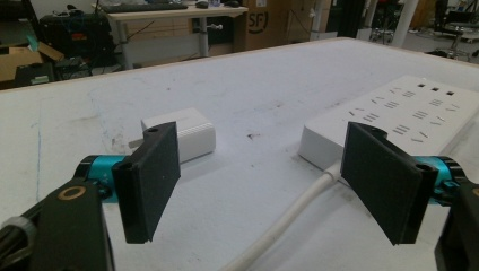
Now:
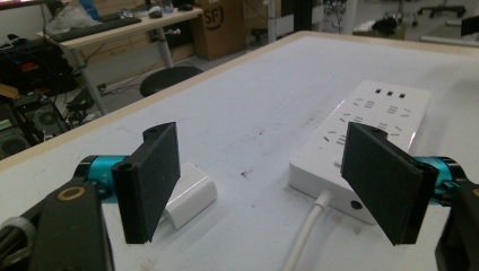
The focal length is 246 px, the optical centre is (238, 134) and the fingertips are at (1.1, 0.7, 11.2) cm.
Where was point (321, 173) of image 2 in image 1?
[338, 140]
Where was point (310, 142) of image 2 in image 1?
[332, 113]
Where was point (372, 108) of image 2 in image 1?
[411, 98]
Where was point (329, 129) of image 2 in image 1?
[357, 106]
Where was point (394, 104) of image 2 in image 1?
[439, 98]
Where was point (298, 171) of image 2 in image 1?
[313, 135]
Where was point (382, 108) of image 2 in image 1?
[423, 100]
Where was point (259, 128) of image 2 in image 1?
[278, 101]
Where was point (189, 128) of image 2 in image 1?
[205, 89]
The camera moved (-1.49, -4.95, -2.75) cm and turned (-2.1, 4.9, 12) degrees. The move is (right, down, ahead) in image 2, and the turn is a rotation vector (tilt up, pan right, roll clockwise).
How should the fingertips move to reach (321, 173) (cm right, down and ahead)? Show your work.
Same point in image 1: (338, 140)
Lens distortion: small
With the camera's turn undone = (338, 140) rotated by (2.1, -4.9, -12) degrees = (313, 113)
Disparity in y = 113 - 173 = -60 px
Pixels from centre = 113 - 134 = -21 px
Depth = (focal length * move down - pixels from centre * move ahead) / disparity = (246 * (-4.95) - (-21) * (-2.75)) / (-60) = (-1217.7 - 57.75) / (-60) = -1275.45 / (-60) = 21.3 cm
Right of the camera = (x - centre x) * depth / focal length = (321 - 238) * 21.3 / 246 = 7.2 cm
Down from the camera = (y - centre y) * depth / focal length = (173 - 134) * 21.3 / 246 = 3.4 cm
Offset = (right, down, depth) - fingertips = (7.2, 3.4, 21.3) - (1.1, 0.7, 11.2) = (6.1, 2.7, 10.1) cm
If I closed now, would that point be between the fingertips? no
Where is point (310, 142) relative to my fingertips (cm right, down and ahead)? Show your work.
Same point in image 1: (332, 113)
Lens distortion: small
With the camera's turn undone = (332, 113) rotated by (2.1, -4.9, -12) degrees = (302, 88)
Disparity in y = 88 - 142 = -54 px
Pixels from centre = 88 - 134 = -46 px
Depth = (focal length * move down - pixels from centre * move ahead) / disparity = (246 * (-4.95) - (-46) * (-2.75)) / (-54) = (-1217.7 - 126.5) / (-54) = -1344.2 / (-54) = 24.9 cm
Right of the camera = (x - centre x) * depth / focal length = (310 - 238) * 24.9 / 246 = 7.3 cm
Down from the camera = (y - centre y) * depth / focal length = (142 - 134) * 24.9 / 246 = 0.8 cm
Offset = (right, down, depth) - fingertips = (7.3, 0.8, 24.9) - (1.1, 0.7, 11.2) = (6.2, 0.1, 13.7) cm
If I closed now, would that point be between the fingertips? no
